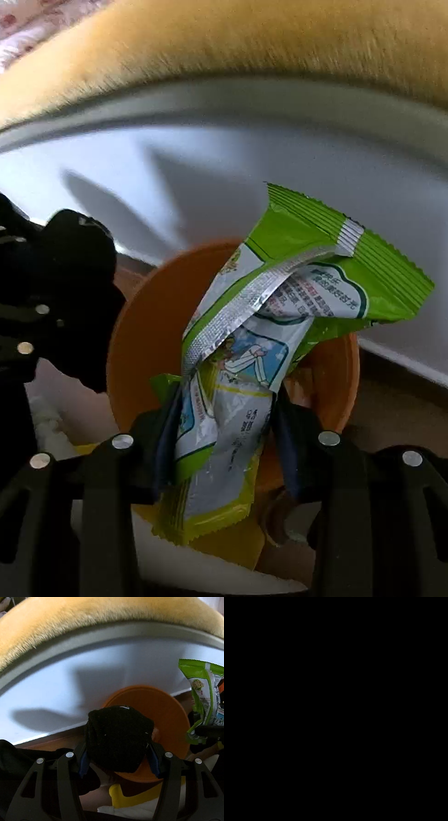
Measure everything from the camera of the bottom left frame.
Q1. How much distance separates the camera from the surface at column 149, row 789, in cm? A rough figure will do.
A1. ~23 cm

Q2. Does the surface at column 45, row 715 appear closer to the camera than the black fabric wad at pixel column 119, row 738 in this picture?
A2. no

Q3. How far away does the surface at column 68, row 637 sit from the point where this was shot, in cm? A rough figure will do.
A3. ~8 cm

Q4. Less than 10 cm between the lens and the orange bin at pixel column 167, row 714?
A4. no

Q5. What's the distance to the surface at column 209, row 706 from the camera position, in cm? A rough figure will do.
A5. ~10 cm

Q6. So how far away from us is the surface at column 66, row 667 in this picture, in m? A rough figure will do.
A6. ~0.15 m

